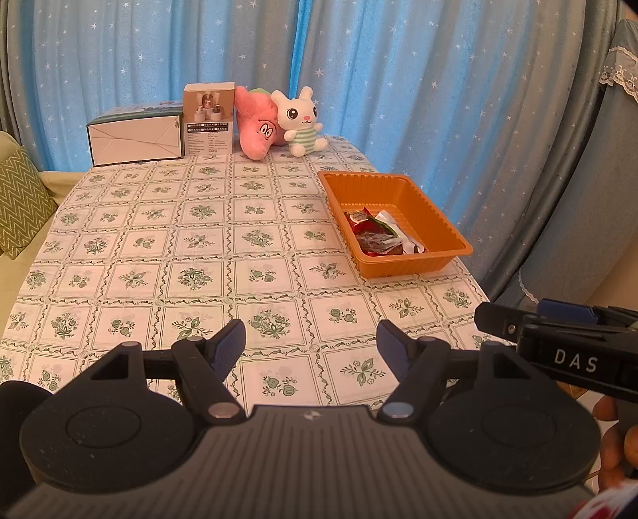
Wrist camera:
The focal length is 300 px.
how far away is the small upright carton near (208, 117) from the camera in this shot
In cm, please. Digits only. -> 67.4
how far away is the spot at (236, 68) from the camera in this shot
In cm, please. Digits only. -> 83.9
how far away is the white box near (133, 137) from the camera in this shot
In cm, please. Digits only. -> 62.7
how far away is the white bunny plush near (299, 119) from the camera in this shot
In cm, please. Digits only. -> 71.4
